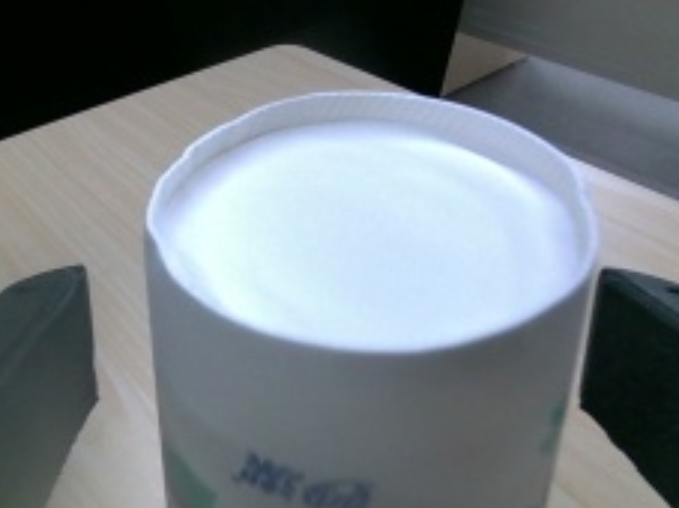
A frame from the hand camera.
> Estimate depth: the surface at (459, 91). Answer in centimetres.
190 cm
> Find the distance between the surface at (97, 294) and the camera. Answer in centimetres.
34 cm
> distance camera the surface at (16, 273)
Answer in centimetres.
36 cm
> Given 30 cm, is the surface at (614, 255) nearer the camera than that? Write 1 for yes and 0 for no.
0
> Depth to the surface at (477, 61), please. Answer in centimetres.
190 cm
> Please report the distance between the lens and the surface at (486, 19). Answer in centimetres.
172 cm
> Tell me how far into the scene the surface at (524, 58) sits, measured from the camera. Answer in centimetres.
198 cm
